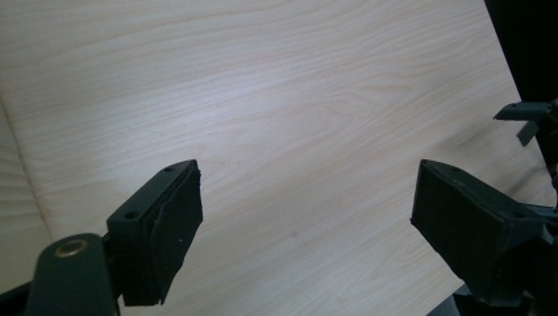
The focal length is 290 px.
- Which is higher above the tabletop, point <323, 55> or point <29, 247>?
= point <29, 247>
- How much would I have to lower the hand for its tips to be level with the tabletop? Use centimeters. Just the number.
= 15.0
